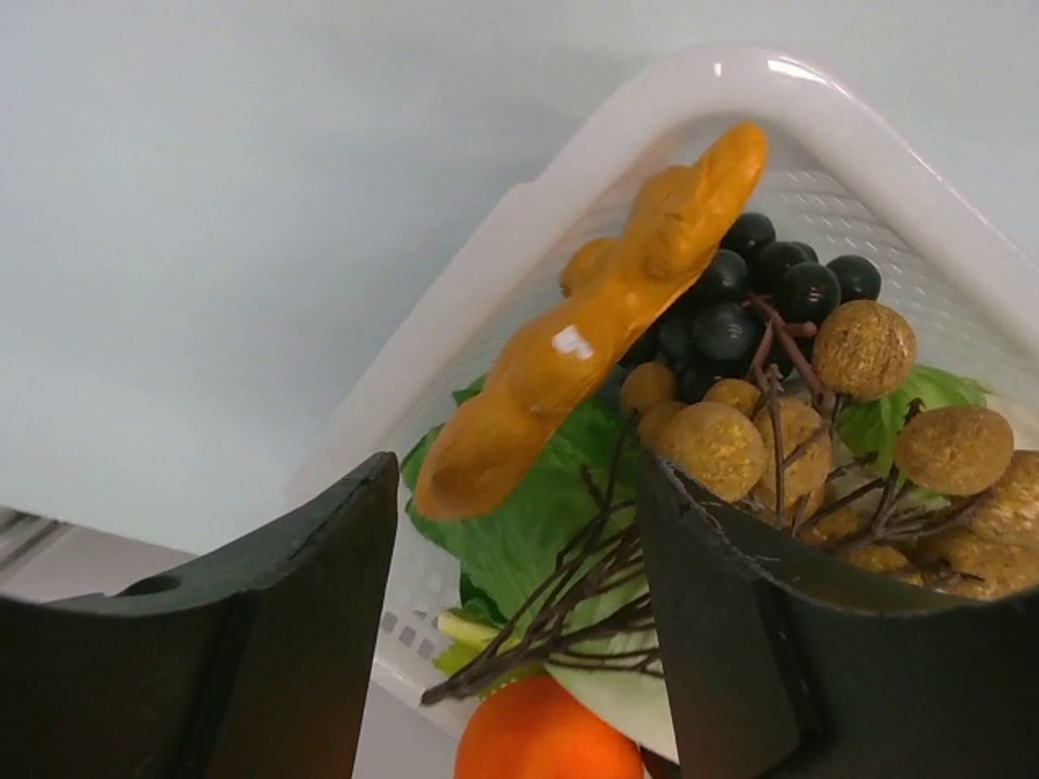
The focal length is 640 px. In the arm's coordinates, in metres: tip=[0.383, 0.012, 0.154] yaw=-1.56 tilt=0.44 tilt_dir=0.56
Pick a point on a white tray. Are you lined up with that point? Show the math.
White tray: pixel (846, 187)
Where the gripper would land: (517, 469)
Offset right in the picture ≈ 0.068 m
Offset up in the picture ≈ 0.059 m
Picture right, in the arm's axes = (cos(yaw), sin(yaw)) = (cos(-1.56), sin(-1.56)) = (0.011, -1.000)
Picture up, in the arm's axes = (-sin(yaw), cos(yaw)) = (1.000, 0.011)
Move = offset right · picture right + offset up · picture up = 0.068 · (0.011, -1.000) + 0.059 · (1.000, 0.011) = (0.060, -0.067) m
Target = tip + move = (0.383, 0.012) + (0.060, -0.067) = (0.443, -0.055) m
Length of the move = √(0.060² + (-0.067)²) = 0.090 m
Lined up (within 0.02 m)? 0.090 ≥ 0.02, so no
